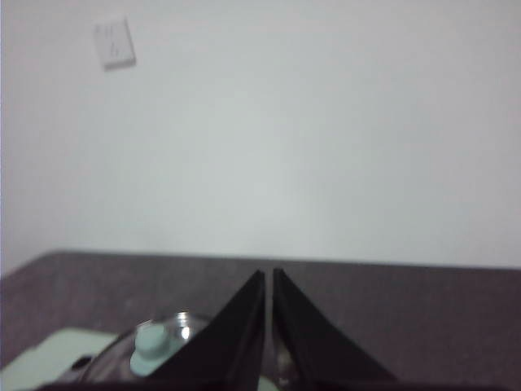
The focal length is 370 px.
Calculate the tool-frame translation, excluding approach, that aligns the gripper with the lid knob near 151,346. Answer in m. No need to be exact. It's 0.11 m left and 0.18 m down.
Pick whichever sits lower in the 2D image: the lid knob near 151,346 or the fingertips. The lid knob near 151,346 is lower in the 2D image.
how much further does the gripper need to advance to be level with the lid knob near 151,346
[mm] The lid knob near 151,346 is 159 mm ahead.
